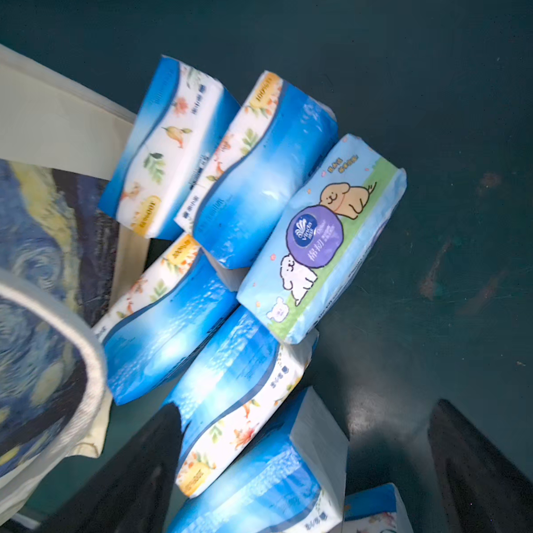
### How far forward along the gripper's pointing direction does the tissues @ x=263, y=185 sit relative to the gripper's fingertips in centimetres?
16.8

### Estimate the left/right move needed to align the gripper with the tissues @ x=263, y=185. Measure in centimetres. Positive means right.
-2.7

